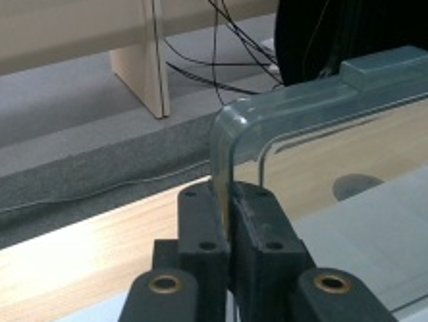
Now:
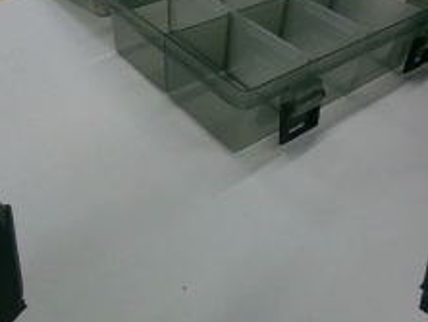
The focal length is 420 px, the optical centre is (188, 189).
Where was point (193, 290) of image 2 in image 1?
out of view
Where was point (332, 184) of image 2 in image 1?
out of view
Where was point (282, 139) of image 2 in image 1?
out of view
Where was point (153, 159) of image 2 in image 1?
out of view
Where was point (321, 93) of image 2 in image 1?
out of view
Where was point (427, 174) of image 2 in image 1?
out of view
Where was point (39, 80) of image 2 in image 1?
out of view
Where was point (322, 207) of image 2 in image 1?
out of view
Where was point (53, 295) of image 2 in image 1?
out of view
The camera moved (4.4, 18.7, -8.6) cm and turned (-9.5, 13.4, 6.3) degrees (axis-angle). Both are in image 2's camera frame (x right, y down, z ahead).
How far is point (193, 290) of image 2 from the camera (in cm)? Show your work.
In image 1: out of view, so can't triangulate
Depth ≈ 17.5 cm
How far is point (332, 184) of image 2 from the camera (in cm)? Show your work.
In image 1: out of view, so can't triangulate
Depth ≈ 21.7 cm
